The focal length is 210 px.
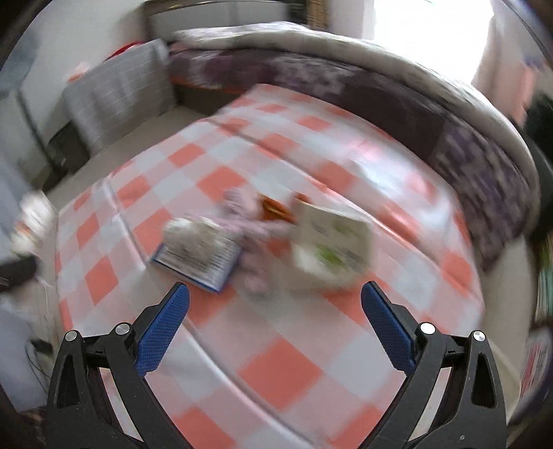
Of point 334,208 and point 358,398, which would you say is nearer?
point 358,398

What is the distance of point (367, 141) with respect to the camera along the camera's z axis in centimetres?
35.7

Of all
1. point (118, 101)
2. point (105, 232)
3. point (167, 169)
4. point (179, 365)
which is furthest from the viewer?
point (118, 101)

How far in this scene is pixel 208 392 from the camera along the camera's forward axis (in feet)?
0.49

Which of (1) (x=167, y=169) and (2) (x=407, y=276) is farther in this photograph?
(1) (x=167, y=169)

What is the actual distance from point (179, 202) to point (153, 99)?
1223 millimetres

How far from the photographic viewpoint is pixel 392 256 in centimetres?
22.6

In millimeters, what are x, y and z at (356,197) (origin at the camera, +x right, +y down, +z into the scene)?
(110, -39, 278)

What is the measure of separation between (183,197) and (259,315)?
0.647ft

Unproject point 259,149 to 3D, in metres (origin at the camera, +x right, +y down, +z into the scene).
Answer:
(-0.028, -0.128, 0.341)

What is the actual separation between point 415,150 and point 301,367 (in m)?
0.45

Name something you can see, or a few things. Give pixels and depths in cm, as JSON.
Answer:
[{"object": "flat blue-edged packet", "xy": [197, 256], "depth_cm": 20.0}, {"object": "boxy carton", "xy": [332, 242], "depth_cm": 20.2}]

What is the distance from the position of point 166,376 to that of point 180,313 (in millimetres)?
135

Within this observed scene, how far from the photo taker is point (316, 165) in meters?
0.31

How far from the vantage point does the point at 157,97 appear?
1.01 meters

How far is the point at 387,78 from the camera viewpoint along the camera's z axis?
0.39 m

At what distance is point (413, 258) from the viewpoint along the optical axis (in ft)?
0.73

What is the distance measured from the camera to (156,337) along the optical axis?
0.07 m
